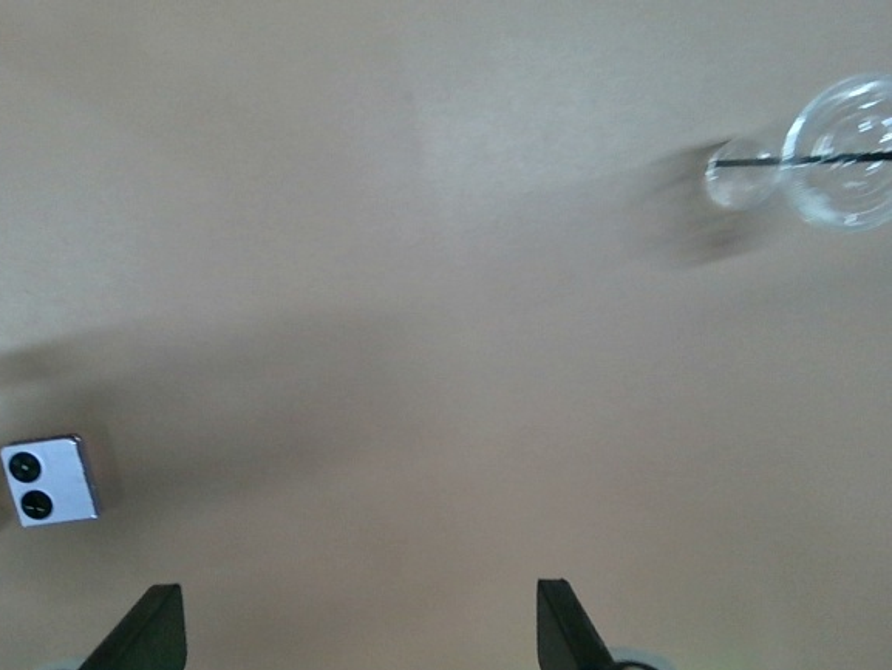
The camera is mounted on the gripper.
<question>Need depth of the phone at 48,472 from the camera.</question>
<answer>Somewhere near 569mm.</answer>
<question>What width must the gripper clear to close on the phone at 48,472?</question>
<answer>79mm</answer>
